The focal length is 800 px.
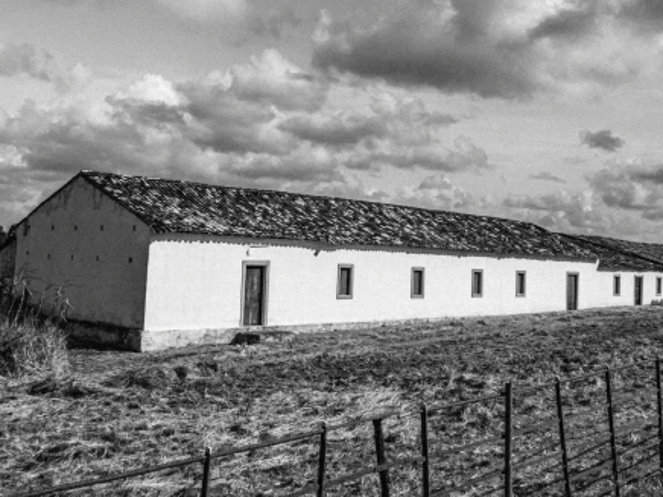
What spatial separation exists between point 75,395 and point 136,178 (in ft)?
38.0

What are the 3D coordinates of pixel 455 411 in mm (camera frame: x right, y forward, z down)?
(1635, 10590, 2129)

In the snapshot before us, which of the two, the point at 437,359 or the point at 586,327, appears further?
the point at 586,327

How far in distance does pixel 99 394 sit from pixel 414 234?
16174 millimetres

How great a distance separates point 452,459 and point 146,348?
12.7 m

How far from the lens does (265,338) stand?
809 inches

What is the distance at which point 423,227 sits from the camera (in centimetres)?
2882

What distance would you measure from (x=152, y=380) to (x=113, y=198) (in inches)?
323

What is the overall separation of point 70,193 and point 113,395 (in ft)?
38.5

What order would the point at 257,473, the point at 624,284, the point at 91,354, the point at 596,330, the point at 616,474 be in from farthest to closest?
the point at 624,284 → the point at 596,330 → the point at 91,354 → the point at 257,473 → the point at 616,474

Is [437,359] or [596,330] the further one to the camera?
[596,330]

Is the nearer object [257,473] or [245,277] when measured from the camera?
[257,473]

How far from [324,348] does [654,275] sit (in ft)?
81.8

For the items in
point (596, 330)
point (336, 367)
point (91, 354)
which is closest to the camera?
point (336, 367)

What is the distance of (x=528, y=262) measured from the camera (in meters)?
30.9

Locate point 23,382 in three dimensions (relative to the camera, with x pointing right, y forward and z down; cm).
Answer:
(-488, 1332, 211)

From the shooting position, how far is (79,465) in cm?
848

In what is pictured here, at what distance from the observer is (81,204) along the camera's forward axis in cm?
2234

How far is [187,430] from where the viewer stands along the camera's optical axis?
10021 mm

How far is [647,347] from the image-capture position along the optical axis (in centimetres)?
1876

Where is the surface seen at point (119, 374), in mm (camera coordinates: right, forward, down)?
(-3730, 14668, 2216)

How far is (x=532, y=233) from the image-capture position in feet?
113

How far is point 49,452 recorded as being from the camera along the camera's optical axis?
909 centimetres
